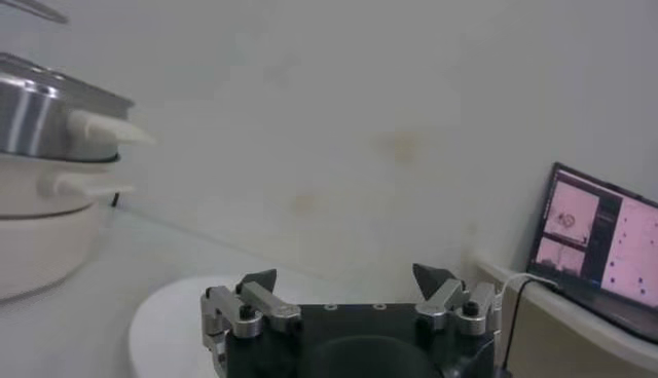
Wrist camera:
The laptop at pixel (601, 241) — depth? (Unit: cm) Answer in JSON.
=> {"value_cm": 75.3}
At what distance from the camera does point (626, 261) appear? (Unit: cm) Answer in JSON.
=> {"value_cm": 75.7}
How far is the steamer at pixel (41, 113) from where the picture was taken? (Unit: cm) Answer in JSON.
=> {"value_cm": 28.7}
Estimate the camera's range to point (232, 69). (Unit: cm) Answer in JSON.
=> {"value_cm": 69.0}
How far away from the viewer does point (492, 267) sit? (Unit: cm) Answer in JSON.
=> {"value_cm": 71.1}
